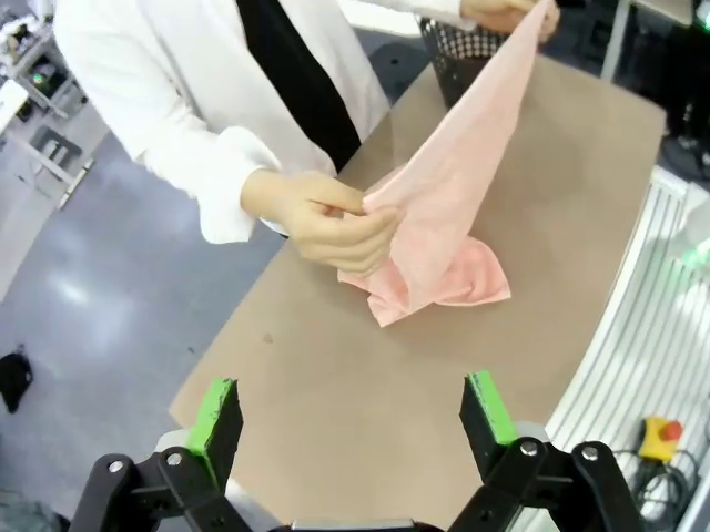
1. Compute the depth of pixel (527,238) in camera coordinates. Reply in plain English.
The camera is separated from pixel (527,238) by 0.694 m.
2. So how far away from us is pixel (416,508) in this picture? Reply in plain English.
Along the camera's viewing axis, pixel (416,508) is 0.572 m out.
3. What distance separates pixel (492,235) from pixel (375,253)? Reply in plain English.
In the real scene, pixel (492,235) and pixel (375,253) are separated by 0.424 m, point to point.
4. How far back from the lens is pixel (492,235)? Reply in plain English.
The distance from the camera to pixel (492,235) is 0.714 m.
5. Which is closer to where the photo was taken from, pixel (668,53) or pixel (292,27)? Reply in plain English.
Of pixel (668,53) and pixel (292,27), the shallower in depth is pixel (292,27).
